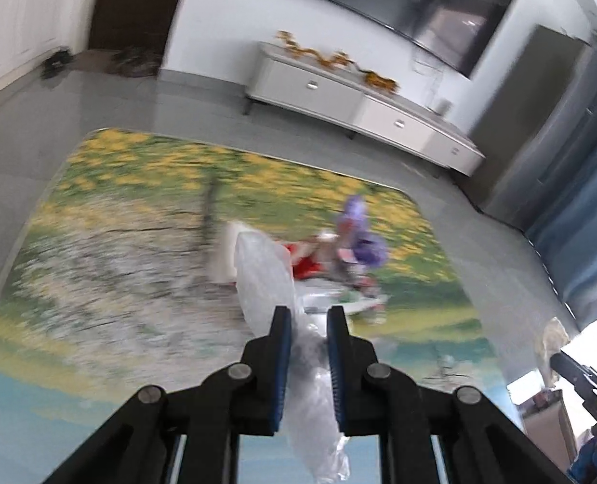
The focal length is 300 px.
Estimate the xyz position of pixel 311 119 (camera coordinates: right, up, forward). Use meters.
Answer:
(0.087, 0.834, 1.896)

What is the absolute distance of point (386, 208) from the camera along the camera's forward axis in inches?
19.39

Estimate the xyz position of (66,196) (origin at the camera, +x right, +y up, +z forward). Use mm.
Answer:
(-267, 51, 260)

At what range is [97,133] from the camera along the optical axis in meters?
0.35

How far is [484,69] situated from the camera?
1685 millimetres

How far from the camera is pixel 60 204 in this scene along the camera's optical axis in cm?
25.0

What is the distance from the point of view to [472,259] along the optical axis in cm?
148.9

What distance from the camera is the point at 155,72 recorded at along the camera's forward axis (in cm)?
157.0

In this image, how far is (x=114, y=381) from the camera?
174 millimetres

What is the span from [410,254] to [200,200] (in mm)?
307

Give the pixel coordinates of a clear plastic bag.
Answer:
[266, 279]

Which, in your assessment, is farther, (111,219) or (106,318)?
(111,219)

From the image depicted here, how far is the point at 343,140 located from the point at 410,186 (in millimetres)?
534

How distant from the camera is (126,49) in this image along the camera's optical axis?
1540mm

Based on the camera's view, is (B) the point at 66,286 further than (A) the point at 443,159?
No

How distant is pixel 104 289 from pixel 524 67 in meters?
2.78

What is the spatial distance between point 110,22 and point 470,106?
3072 millimetres
